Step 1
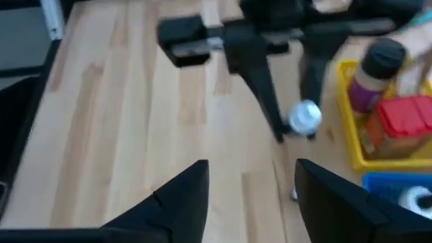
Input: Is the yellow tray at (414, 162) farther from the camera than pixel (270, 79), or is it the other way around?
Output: The yellow tray at (414, 162).
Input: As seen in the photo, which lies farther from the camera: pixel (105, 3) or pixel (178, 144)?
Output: Pixel (105, 3).
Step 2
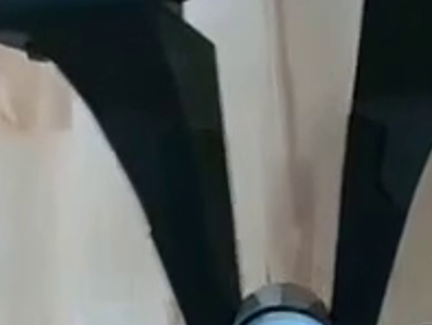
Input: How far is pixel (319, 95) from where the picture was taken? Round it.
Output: 13 in.
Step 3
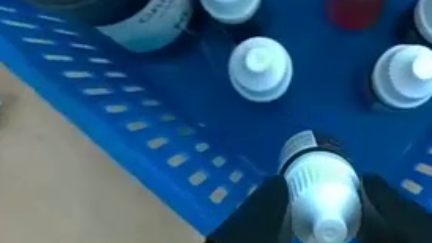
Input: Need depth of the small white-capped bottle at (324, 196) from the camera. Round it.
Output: 4 in.
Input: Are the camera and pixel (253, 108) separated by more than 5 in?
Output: Yes.
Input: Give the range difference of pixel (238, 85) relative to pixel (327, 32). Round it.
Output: -1 in.
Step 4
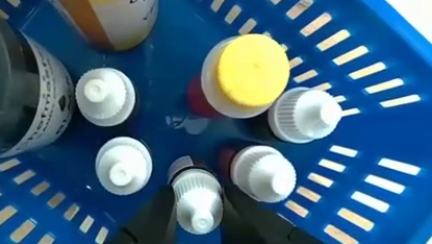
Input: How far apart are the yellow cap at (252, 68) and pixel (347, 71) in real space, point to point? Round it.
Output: 2 in.
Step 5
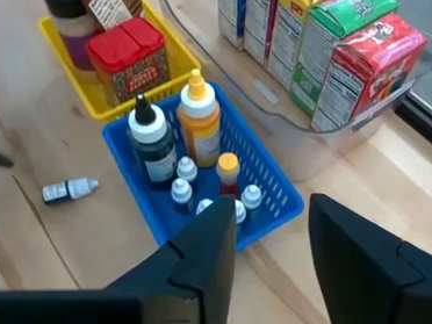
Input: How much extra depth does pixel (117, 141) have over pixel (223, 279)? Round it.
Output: 10 in.
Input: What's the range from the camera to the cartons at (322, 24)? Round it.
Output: 12 in.
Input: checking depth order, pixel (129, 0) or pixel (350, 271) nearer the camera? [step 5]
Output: Pixel (350, 271).
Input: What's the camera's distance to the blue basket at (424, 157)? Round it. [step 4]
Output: 4 in.
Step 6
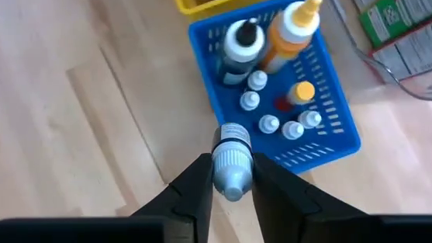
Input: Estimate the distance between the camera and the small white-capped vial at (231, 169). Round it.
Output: 4 in.
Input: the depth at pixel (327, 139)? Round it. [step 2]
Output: 13 in.
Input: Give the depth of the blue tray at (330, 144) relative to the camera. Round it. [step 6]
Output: 10 in.
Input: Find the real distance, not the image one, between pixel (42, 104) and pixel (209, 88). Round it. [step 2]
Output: 9 in.
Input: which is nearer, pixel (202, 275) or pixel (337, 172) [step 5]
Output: Pixel (202, 275).
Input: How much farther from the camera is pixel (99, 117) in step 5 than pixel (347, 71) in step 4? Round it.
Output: 9 in.
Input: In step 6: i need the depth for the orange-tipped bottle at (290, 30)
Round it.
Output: 7 in.
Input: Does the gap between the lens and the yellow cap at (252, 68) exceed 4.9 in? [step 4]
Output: No.
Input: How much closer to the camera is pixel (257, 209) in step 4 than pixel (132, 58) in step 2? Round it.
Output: 1 in.
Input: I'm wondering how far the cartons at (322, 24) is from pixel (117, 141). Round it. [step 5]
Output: 8 in.
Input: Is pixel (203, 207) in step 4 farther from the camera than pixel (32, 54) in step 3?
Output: No.
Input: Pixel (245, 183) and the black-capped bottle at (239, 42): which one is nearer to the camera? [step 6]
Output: Pixel (245, 183).
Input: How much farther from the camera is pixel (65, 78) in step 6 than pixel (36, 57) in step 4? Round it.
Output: 7 in.
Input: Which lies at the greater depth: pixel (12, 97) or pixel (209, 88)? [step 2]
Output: Pixel (12, 97).
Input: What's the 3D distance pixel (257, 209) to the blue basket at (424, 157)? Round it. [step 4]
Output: 2 in.
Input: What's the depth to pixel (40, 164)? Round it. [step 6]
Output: 10 in.
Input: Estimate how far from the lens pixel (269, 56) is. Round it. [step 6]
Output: 9 in.
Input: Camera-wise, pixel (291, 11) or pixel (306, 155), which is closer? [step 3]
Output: Pixel (306, 155).
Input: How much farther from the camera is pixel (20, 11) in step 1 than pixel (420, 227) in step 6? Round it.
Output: 22 in.
